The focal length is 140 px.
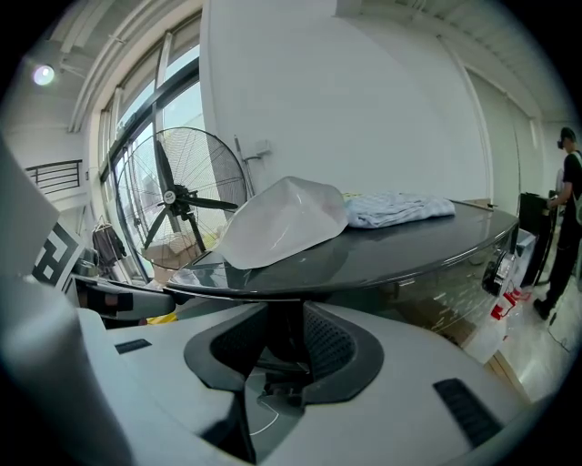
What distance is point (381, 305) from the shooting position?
0.099m

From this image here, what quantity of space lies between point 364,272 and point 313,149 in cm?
78.1

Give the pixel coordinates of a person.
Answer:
[571, 210]

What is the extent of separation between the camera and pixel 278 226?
15.0cm

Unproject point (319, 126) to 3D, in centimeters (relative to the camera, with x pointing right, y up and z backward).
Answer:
(17.3, 61.0, -64.5)

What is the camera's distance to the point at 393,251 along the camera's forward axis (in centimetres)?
11.9

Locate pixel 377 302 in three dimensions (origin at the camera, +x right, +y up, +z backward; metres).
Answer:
(0.076, -0.058, -0.099)

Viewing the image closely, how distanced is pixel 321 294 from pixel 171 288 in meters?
0.182

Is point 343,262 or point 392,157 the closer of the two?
point 343,262

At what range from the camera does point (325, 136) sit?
2.167 feet

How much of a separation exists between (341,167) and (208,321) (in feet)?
2.769

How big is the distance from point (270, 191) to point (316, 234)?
0.255 ft

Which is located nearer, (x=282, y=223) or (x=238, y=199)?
(x=282, y=223)

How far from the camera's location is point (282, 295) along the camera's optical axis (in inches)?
4.22

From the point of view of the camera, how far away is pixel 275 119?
2.162 feet

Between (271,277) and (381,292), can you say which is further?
(271,277)

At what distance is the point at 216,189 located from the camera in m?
0.686

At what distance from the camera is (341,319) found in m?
0.070
